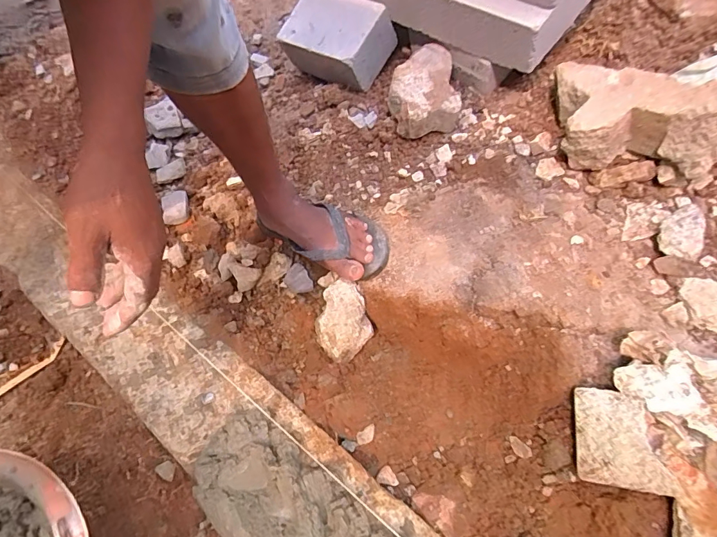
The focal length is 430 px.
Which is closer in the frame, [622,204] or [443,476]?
[443,476]

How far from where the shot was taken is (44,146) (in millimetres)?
982

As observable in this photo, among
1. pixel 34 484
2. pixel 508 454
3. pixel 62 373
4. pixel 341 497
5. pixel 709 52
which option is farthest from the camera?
pixel 709 52

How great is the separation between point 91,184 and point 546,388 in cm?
56.9

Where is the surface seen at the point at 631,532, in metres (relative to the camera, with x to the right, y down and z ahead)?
(0.307, 0.300, 0.518)

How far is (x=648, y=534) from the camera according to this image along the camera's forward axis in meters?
0.515

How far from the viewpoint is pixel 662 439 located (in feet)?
1.811

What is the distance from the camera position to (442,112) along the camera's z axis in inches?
30.86

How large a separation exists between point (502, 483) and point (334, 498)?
0.227 meters

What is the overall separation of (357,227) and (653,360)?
1.384ft

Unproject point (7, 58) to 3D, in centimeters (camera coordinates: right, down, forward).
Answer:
(-101.7, -61.0, 114.5)

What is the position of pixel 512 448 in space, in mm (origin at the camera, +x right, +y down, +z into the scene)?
(205, 243, 601)

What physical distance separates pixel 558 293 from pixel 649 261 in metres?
0.140

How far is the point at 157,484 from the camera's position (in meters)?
0.586

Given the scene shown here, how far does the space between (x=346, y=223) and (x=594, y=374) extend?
406 millimetres

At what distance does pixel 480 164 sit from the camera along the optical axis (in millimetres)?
765

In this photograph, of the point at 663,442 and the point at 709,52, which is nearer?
the point at 663,442

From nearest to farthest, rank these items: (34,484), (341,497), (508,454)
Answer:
(34,484), (341,497), (508,454)

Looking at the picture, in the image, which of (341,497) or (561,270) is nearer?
(341,497)

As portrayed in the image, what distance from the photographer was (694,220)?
614 mm

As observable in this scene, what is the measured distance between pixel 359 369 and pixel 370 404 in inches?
2.18

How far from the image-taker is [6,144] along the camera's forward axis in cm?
103.8

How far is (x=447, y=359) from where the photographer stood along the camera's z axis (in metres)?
0.646
